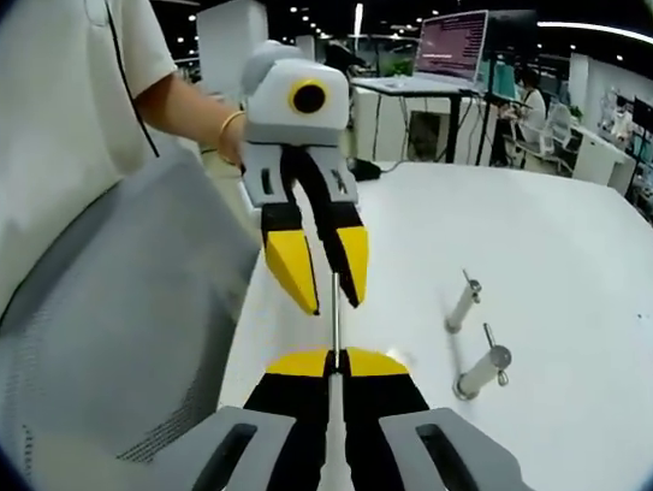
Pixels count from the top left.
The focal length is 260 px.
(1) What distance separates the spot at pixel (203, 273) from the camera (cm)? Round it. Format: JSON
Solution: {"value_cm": 25}
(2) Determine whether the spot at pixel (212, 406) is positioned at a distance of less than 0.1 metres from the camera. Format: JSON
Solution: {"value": false}
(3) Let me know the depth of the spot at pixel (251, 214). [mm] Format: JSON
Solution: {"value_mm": 150}
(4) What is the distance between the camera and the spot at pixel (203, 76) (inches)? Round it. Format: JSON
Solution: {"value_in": 119}
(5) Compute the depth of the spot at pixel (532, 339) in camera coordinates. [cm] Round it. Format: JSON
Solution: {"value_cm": 19}
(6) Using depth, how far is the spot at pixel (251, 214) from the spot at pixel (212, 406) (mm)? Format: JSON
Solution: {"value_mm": 196}
